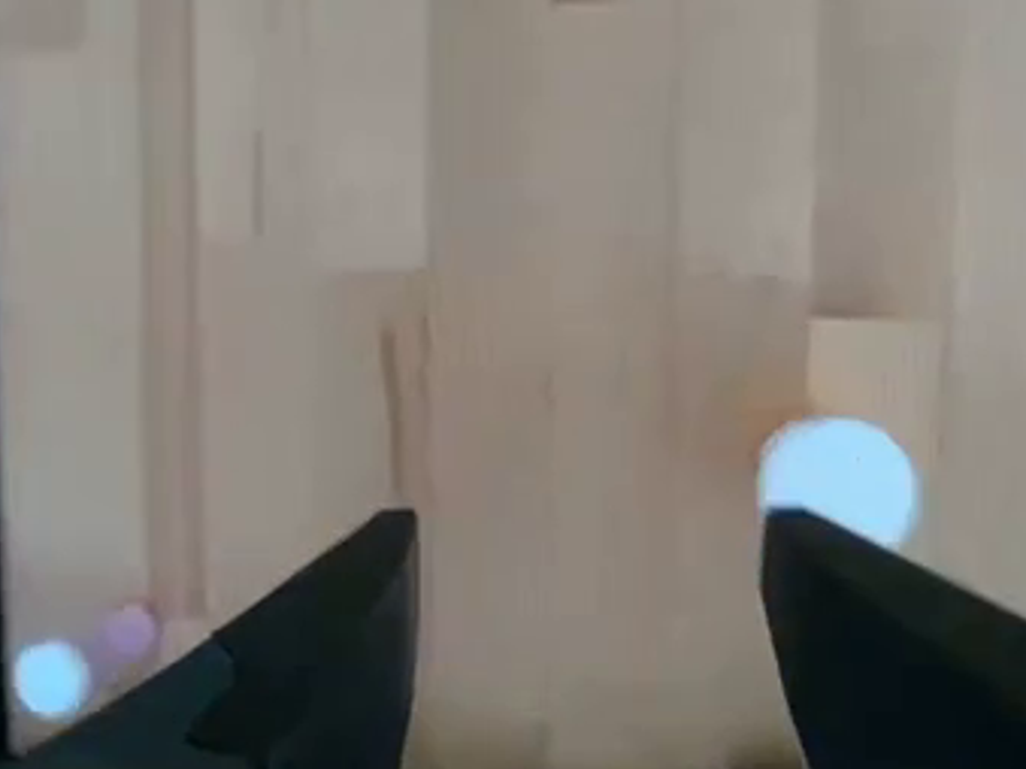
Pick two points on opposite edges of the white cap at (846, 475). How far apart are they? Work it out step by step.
Actual span ≈ 4.6 cm
Edges: (763, 451), (917, 497)
Span in pixels = √((917 - 763)² + (497 - 451)²) = 161 px
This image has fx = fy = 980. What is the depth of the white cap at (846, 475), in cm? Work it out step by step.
Distance = focal length · actual span / span in pixels = 980 · 4.6 / 161 = 28.0 cm
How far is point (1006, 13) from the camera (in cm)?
33.1
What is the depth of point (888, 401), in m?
0.35
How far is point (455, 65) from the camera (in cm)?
36.5
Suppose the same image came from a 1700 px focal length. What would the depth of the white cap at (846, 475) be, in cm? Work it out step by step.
Distance = focal length · actual span / span in pixels = 1700 · 4.6 / 161 = 48.6 cm
